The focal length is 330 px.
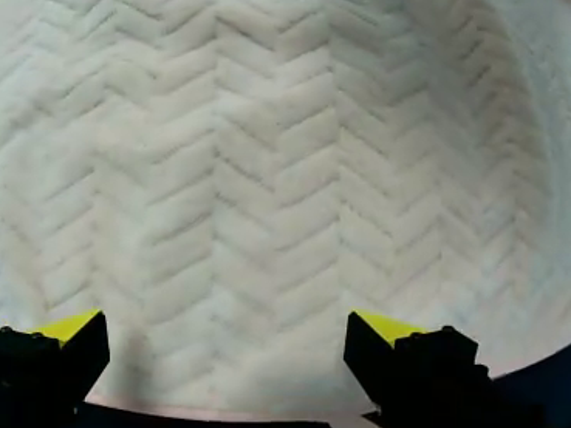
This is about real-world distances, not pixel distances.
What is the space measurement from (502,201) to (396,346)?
0.375ft

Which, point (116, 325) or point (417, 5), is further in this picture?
point (417, 5)

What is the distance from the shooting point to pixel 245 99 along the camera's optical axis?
0.130 metres

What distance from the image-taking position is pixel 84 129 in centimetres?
11.8

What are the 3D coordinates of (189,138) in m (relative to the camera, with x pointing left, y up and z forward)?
(0.038, 0.030, 0.125)

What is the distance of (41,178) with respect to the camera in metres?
0.113

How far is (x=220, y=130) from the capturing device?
12.7 cm

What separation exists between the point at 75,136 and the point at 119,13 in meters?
0.069

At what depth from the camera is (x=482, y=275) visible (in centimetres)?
14.2

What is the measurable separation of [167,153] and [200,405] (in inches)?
4.23

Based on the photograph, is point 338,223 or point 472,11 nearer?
point 338,223

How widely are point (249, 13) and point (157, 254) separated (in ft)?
0.383

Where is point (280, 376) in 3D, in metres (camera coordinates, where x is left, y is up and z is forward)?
(-0.001, -0.068, 0.125)

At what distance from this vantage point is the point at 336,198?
0.133 m

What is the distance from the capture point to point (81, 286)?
4.49 inches

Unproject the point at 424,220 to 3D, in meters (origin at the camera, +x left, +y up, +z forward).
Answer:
(-0.064, -0.004, 0.140)

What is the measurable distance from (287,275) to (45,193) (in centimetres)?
10.9

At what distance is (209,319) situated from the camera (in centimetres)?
12.2

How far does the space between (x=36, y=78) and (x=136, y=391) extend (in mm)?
156

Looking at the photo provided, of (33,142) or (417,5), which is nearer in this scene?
(33,142)

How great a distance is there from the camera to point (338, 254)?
0.432ft
